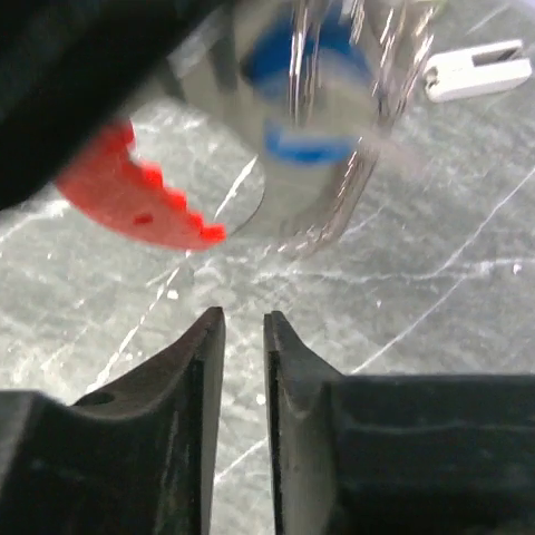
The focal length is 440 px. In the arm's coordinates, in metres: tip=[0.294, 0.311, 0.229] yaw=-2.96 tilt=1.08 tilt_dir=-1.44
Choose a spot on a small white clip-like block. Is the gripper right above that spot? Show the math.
Small white clip-like block: pixel (487, 69)
Where the gripper would land: (231, 335)
Error right in the picture ≈ 0.238 m
Error up in the picture ≈ 0.248 m
Picture right, in the arm's axes = (cos(yaw), sin(yaw)) = (cos(-2.96), sin(-2.96)) = (-0.984, -0.181)
Picture up, in the arm's axes = (-sin(yaw), cos(yaw)) = (0.181, -0.984)
Move = error right × picture right + error up × picture up = 0.238 × (-0.984, -0.181) + 0.248 × (0.181, -0.984) = (-0.189, -0.287) m
Goal = tip + move = (0.294, 0.311) + (-0.189, -0.287) = (0.105, 0.024) m
Length of the move = √((-0.189)² + (-0.287)²) = 0.344 m
Lined up (within 0.02 m)? 0.344 ≥ 0.02, so no
